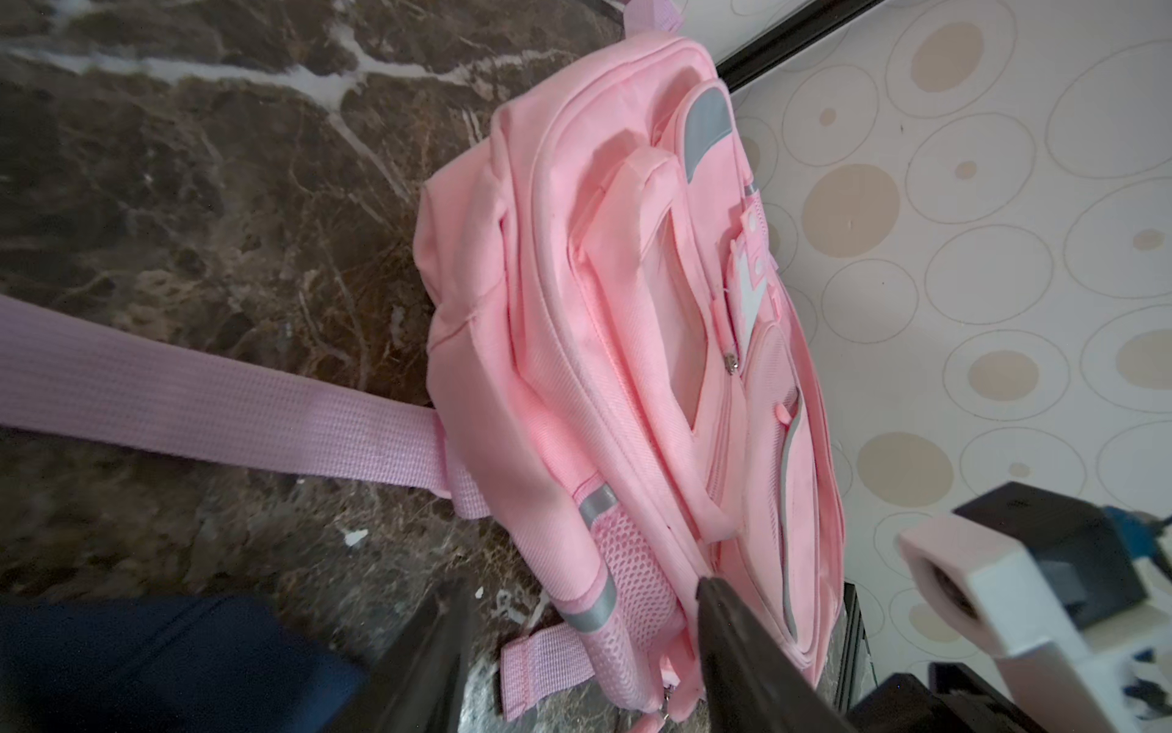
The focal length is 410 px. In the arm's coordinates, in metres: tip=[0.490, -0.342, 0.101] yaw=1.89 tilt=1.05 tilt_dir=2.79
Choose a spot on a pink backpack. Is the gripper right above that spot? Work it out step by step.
Pink backpack: pixel (624, 390)
Spot straight below the gripper: (412, 557)
Error right in the image ≈ 0.028 m
Error up in the image ≈ 0.051 m
Image right, in the arm's axes = (cos(yaw), sin(yaw)) = (cos(1.89), sin(1.89)) = (-0.314, 0.949)
Image up, in the arm's axes = (-sin(yaw), cos(yaw)) = (-0.949, -0.314)
Move = error right * image right + error up * image up = 0.028 * (-0.314, 0.949) + 0.051 * (-0.949, -0.314) = (-0.057, 0.011) m
Target = tip + move = (0.490, -0.342) + (-0.057, 0.011) = (0.433, -0.331) m
Length of the move = sqrt((-0.057)^2 + 0.011^2) = 0.058 m
Lined up (within 0.02 m)? 0.058 >= 0.02, so no
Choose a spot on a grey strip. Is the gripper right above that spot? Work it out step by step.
Grey strip: pixel (710, 120)
Spot straight below the gripper: (412, 557)
Error right in the image ≈ 0.117 m
Error up in the image ≈ 0.217 m
Image right, in the arm's axes = (cos(yaw), sin(yaw)) = (cos(1.89), sin(1.89)) = (-0.314, 0.949)
Image up, in the arm's axes = (-sin(yaw), cos(yaw)) = (-0.949, -0.314)
Move = error right * image right + error up * image up = 0.117 * (-0.314, 0.949) + 0.217 * (-0.949, -0.314) = (-0.243, 0.043) m
Target = tip + move = (0.490, -0.342) + (-0.243, 0.043) = (0.247, -0.299) m
Length of the move = sqrt((-0.243)^2 + 0.043^2) = 0.247 m
Lined up (within 0.02 m)? 0.247 >= 0.02, so no
